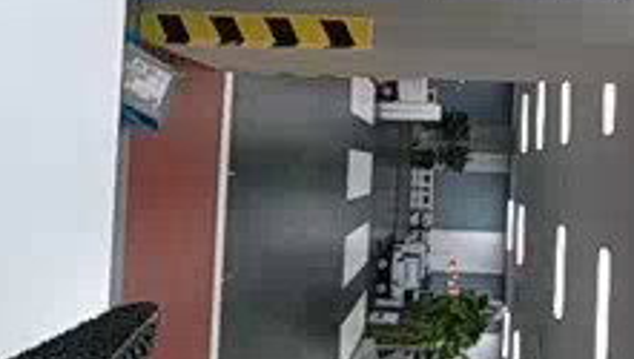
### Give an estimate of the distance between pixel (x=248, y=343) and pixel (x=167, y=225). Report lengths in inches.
About 54.1in

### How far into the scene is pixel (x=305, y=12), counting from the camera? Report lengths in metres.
About 2.056m

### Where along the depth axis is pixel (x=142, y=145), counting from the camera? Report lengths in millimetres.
About 2417mm

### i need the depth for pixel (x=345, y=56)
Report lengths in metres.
About 2.282m

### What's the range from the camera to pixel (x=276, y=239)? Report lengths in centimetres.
About 423.2cm

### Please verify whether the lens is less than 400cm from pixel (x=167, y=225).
Yes

